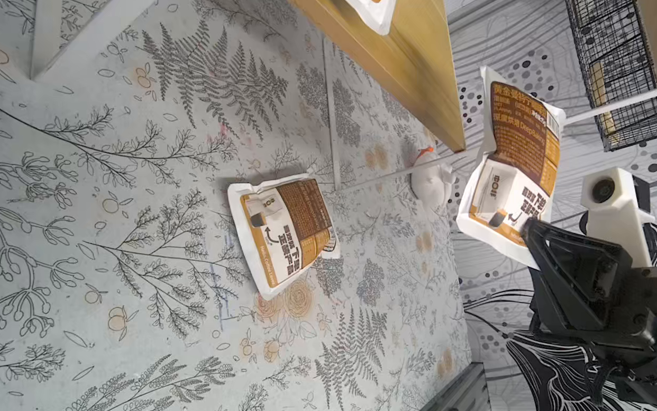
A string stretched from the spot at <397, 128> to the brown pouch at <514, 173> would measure 437 mm.
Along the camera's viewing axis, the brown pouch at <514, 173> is 219 mm out.
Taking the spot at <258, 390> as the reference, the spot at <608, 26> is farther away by 321 mm.
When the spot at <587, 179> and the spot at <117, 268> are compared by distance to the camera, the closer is the spot at <117, 268>.
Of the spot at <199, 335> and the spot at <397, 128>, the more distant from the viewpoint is the spot at <397, 128>.
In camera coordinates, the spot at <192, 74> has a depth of 322 mm.
